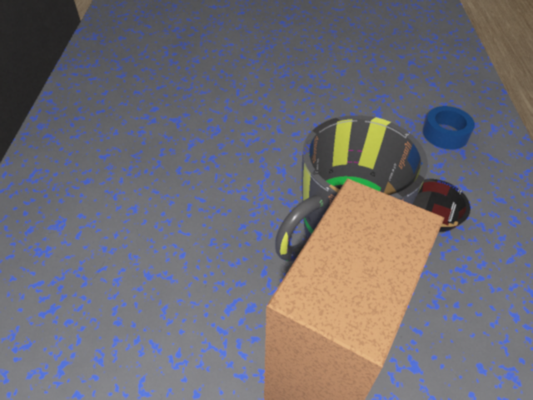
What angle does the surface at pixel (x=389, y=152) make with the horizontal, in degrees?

86 deg.

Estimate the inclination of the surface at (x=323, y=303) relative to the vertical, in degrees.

90 deg.

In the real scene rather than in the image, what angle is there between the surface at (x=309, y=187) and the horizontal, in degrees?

87 deg.

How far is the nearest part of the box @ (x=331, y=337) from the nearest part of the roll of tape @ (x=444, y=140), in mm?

253 millimetres.

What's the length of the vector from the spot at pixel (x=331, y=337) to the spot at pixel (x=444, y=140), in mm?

365 millimetres.

